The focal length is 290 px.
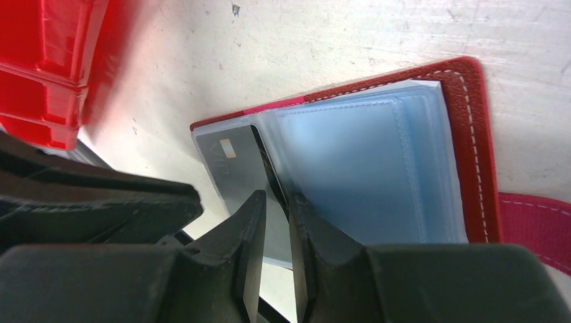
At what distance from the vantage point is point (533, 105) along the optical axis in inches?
2.83

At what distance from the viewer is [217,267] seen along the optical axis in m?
0.05

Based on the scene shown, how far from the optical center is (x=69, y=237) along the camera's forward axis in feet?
0.45

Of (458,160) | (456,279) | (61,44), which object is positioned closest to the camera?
(456,279)

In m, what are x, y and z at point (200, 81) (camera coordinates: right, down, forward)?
(-0.047, -0.045, 0.166)

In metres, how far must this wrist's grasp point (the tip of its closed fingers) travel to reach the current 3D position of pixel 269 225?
0.03

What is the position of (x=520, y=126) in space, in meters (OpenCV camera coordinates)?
(0.062, -0.009, 0.076)

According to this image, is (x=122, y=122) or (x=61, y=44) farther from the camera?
(x=122, y=122)

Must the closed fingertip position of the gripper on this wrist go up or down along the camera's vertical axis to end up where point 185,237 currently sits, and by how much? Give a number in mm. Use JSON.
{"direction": "down", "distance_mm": 60}

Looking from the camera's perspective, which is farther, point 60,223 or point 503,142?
point 60,223

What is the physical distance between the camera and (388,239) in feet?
0.39

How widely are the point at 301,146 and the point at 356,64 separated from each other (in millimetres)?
44

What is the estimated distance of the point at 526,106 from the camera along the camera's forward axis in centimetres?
7.3

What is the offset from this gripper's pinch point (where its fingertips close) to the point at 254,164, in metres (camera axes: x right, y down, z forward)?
(-0.012, -0.016, 0.005)

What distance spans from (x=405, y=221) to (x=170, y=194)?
12.3cm

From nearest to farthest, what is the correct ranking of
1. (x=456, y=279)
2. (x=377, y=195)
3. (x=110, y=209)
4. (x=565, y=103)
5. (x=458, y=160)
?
(x=456, y=279) → (x=565, y=103) → (x=458, y=160) → (x=377, y=195) → (x=110, y=209)

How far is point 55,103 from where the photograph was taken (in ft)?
0.85

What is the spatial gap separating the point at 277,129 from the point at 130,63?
153mm

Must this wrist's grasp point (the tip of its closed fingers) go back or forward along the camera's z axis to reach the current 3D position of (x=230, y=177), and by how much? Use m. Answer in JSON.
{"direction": "forward", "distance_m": 0.024}

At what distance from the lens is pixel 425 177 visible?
98 mm

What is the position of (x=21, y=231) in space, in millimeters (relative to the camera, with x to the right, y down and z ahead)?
(-113, 30, 124)

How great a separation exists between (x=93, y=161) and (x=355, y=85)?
0.51 metres

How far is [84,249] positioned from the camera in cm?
3.4

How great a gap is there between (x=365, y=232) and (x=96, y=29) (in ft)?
0.61

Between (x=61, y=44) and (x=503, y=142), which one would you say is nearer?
(x=503, y=142)

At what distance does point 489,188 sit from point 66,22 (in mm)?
213

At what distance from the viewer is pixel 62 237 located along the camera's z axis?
0.14 m
